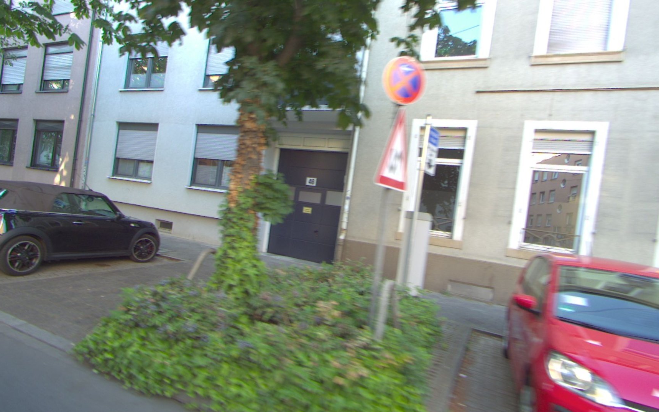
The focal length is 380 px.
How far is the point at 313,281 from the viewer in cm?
609

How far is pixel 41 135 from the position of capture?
15.8 m

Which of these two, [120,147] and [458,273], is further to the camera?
[120,147]

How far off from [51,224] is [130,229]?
5.44ft

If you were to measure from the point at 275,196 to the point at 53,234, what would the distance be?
4.72m

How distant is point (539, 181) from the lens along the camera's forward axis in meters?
14.8

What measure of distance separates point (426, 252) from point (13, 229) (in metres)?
6.42

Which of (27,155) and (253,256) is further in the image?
(27,155)

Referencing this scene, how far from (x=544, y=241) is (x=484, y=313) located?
2282mm

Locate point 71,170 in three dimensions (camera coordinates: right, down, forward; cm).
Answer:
(-983, -128, 1419)

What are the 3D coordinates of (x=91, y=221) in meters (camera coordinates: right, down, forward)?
(-4.37, 0.28, 6.82)

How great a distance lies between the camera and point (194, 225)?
38.5 feet

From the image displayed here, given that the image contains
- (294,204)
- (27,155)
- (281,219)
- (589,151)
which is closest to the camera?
(281,219)

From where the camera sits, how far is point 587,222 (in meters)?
7.66

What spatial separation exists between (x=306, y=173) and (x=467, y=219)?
4638 millimetres

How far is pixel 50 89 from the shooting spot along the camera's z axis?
15.4 m

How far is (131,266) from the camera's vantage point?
7.63 meters

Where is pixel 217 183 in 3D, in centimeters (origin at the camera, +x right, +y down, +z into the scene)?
(-341, -64, 1146)

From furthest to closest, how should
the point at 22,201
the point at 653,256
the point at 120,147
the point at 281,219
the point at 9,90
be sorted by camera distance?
the point at 9,90, the point at 120,147, the point at 653,256, the point at 22,201, the point at 281,219

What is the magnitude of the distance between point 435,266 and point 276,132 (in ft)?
19.3

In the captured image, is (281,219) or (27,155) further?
(27,155)

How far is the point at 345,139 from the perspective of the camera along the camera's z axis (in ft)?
34.1

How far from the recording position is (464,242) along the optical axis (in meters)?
8.50
